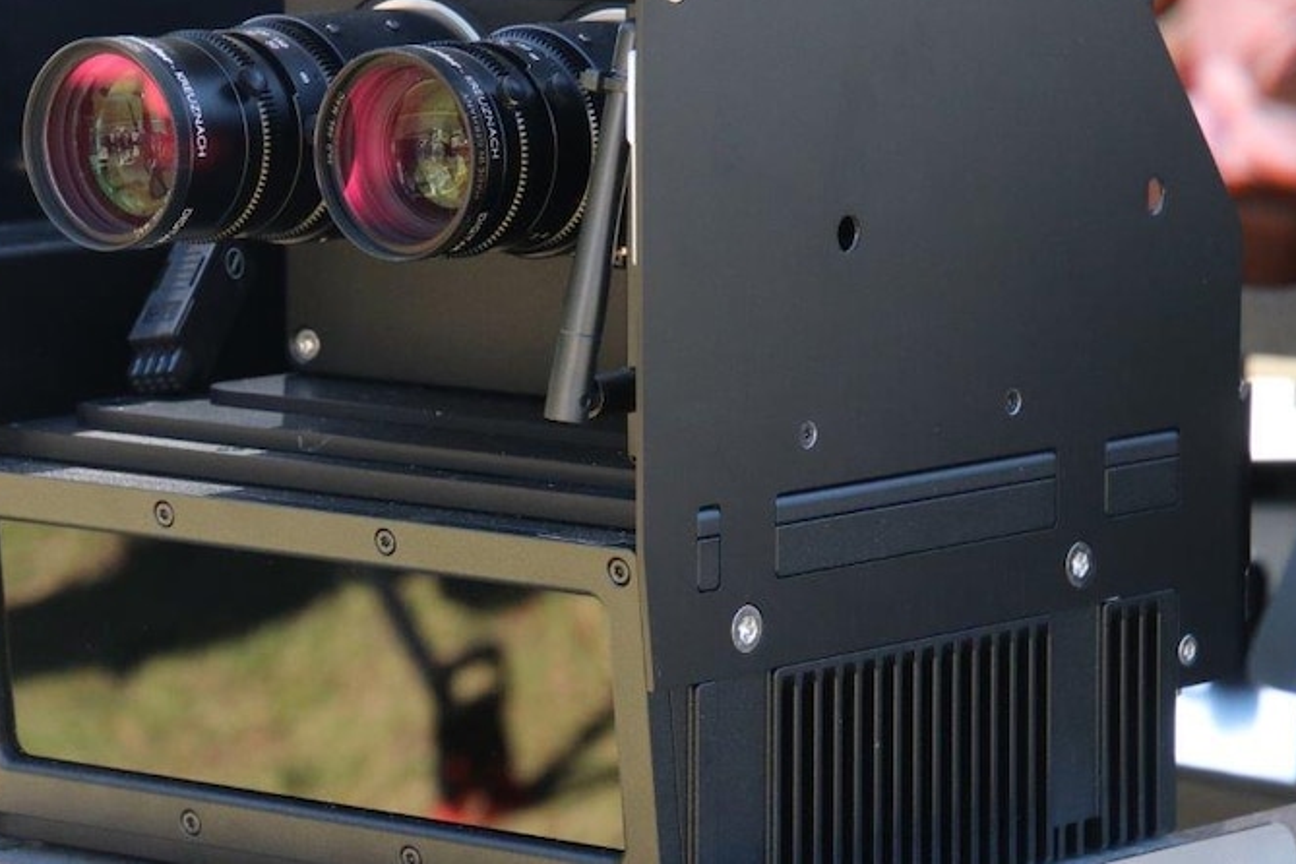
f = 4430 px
grip width for the lens barrel at (x=194, y=126) (cm) = 5.0
the ventilation slot at (x=1134, y=719) camera depth (cm) = 110.7
the ventilation slot at (x=1134, y=719) len (cm) = 5.9
the red coated lens element at (x=403, y=155) distance from lens (cm) = 103.8
